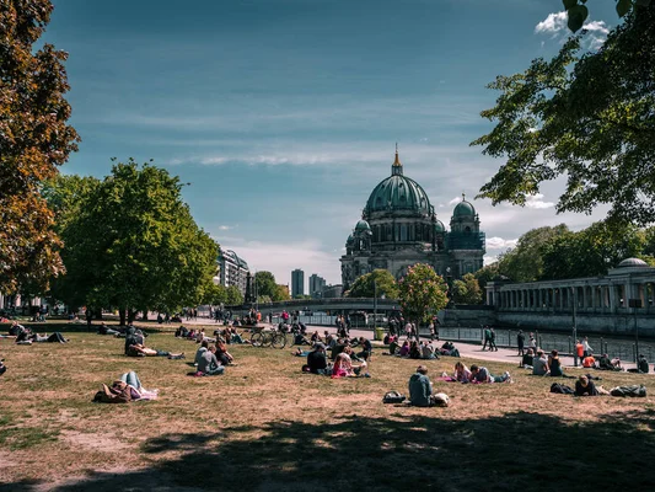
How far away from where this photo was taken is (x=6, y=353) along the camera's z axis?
23.2 metres

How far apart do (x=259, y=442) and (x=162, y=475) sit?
2.39 meters

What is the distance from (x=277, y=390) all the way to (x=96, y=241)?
2845 centimetres

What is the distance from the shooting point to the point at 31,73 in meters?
16.2

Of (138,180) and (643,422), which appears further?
(138,180)

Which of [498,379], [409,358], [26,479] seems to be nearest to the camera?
[26,479]

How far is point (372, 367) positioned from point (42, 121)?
15.5 m

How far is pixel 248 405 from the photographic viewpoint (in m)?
14.0

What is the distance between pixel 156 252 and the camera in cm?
3986

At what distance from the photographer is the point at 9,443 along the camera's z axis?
32.3ft

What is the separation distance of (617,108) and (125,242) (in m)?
33.5

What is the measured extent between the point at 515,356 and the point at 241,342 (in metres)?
17.5

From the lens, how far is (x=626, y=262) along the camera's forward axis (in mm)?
75985

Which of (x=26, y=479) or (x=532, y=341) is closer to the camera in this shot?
(x=26, y=479)

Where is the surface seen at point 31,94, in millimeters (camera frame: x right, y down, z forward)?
(-8847, -4533, 16537)

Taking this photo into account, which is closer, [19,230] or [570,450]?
[570,450]

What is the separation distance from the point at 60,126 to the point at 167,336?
23.8 metres

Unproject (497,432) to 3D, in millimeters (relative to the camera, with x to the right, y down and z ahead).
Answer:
(3537, 3884, 11559)

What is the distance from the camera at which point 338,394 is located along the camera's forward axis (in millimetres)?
16219

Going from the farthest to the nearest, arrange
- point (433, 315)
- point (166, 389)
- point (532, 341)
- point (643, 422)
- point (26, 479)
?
1. point (433, 315)
2. point (532, 341)
3. point (166, 389)
4. point (643, 422)
5. point (26, 479)

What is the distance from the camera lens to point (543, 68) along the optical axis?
47.9 feet

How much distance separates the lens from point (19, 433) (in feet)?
34.6

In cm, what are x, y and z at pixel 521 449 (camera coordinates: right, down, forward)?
(356, 373, 1016)
